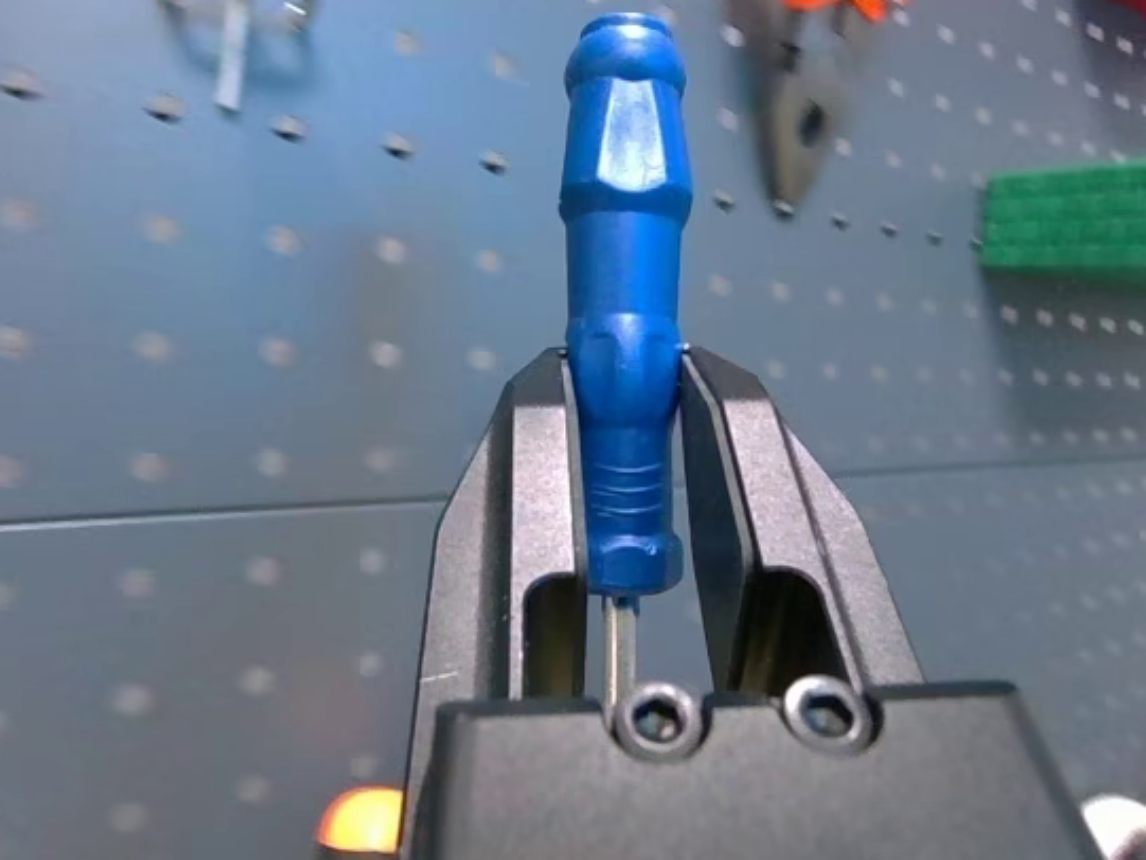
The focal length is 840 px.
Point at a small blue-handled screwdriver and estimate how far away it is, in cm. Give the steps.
Pixel: (625, 354)
Opposite edges: (568, 359), (678, 359)
Span in pixels = 678 - 568 = 110 px
Real span ≈ 1.6 cm
Depth = focal length * real span / span in pixels = 840 * 1.6 / 110 = 12.2 cm
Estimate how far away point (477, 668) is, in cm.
7.5
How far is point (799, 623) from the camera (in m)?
0.085
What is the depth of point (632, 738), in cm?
6.2
